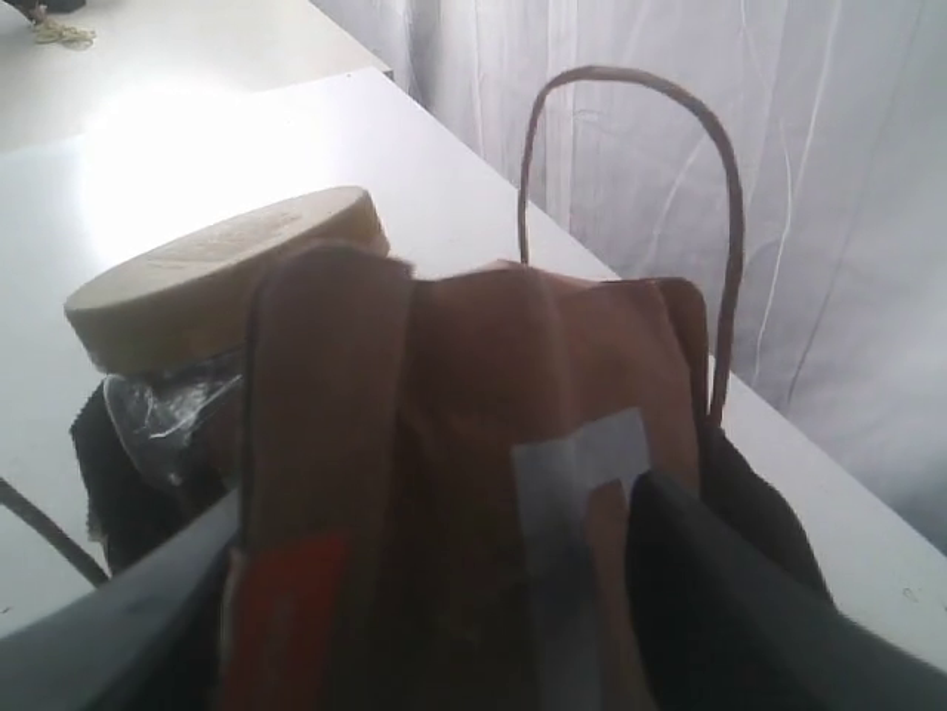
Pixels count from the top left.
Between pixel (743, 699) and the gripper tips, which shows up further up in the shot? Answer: the gripper tips
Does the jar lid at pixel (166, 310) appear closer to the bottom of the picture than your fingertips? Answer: no
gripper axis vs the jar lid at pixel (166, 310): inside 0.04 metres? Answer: no
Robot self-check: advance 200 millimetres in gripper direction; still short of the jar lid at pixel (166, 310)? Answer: no
